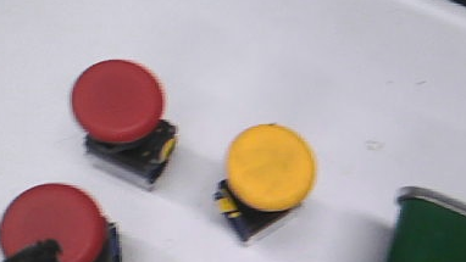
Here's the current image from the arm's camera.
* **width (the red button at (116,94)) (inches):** 1.4
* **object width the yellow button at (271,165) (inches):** 1.4
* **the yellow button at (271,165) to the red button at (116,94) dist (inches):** 2.8
